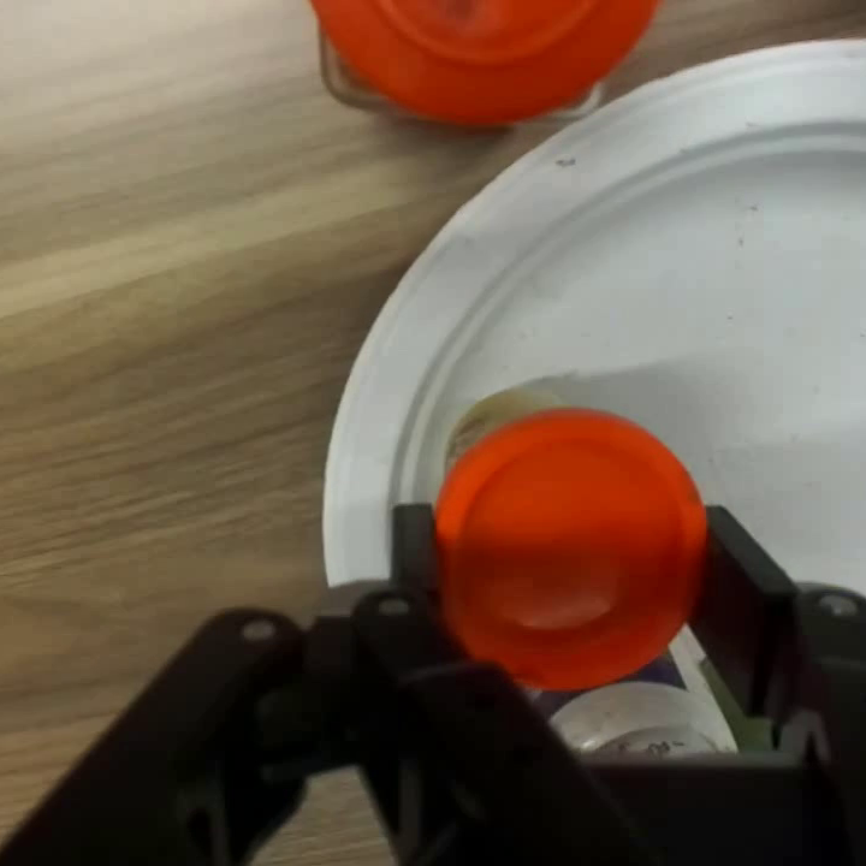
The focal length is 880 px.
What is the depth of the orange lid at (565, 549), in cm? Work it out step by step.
Physical size ≈ 4.8 cm
Edges: (437, 517), (700, 584)
Size in the image = √((700 − 437)² + (584 − 517)²) = 271 px
Depth = focal length × physical size ÷ size in the image = 880 × 4.8 ÷ 271 = 15.6 cm
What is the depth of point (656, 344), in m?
0.220
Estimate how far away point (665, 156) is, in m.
0.185
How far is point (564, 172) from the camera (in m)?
0.186
